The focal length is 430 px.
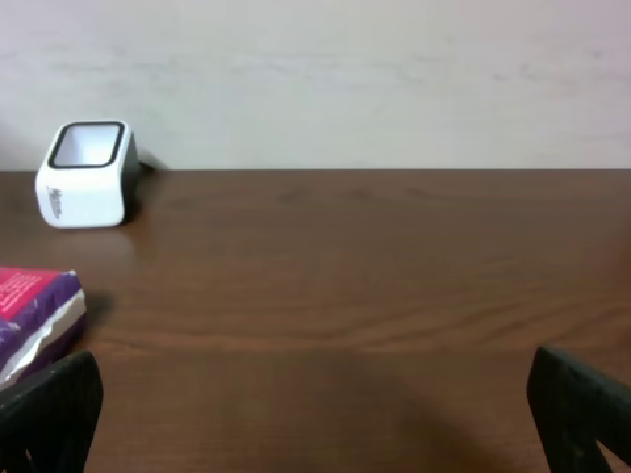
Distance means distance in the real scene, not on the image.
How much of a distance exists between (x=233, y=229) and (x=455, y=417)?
0.294 m

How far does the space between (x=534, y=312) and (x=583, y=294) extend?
0.191 ft

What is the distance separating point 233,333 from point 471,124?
446 millimetres

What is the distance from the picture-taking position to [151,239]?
45.0 cm

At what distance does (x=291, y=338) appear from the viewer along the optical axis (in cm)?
33.1

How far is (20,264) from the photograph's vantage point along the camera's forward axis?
0.410 m

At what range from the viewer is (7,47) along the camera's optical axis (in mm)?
512

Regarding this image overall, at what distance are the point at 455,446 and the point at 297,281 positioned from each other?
18.9 centimetres

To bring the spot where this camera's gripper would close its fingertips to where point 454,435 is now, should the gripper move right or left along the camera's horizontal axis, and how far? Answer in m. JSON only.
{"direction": "right", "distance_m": 0.087}

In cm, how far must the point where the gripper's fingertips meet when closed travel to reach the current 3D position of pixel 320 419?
19.4

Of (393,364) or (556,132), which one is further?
(556,132)

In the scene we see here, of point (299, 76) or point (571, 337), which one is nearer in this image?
point (571, 337)

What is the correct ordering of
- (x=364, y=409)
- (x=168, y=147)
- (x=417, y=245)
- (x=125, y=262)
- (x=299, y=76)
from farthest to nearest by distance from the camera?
(x=168, y=147), (x=299, y=76), (x=417, y=245), (x=125, y=262), (x=364, y=409)

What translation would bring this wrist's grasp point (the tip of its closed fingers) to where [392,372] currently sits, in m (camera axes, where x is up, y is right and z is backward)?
(-0.062, 0.056, -0.209)

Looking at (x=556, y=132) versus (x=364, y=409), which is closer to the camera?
(x=364, y=409)

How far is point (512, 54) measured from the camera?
0.548 meters

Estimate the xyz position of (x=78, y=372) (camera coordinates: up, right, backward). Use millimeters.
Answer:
(-27, -47, -83)

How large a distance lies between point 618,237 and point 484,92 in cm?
24.3

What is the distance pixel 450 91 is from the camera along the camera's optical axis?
568mm

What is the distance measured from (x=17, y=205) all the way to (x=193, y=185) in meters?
0.213

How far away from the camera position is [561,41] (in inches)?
21.36

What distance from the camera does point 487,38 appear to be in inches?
21.13

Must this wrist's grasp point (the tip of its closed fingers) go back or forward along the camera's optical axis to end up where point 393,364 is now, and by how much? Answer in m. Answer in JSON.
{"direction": "forward", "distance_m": 0.214}

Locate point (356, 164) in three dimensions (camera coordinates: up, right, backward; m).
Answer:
(0.103, 0.059, -0.616)

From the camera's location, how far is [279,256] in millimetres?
425

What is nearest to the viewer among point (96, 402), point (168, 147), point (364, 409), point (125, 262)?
point (96, 402)

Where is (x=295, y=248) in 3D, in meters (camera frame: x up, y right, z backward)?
(-0.013, -0.021, -0.438)
